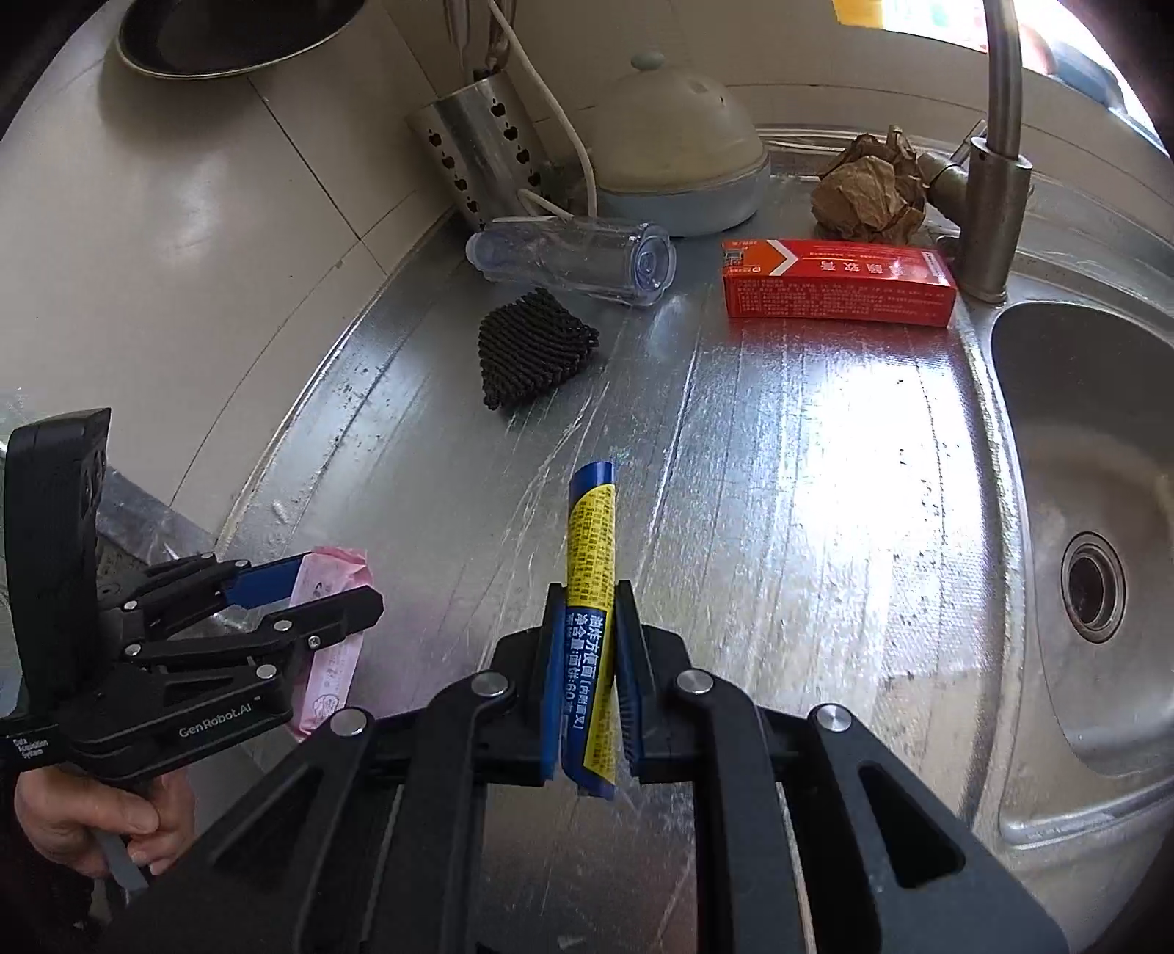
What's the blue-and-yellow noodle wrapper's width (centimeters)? 1
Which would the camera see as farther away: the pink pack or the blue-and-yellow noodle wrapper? pink pack
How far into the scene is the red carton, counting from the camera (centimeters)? 20
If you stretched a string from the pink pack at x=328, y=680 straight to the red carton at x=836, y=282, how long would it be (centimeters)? 29
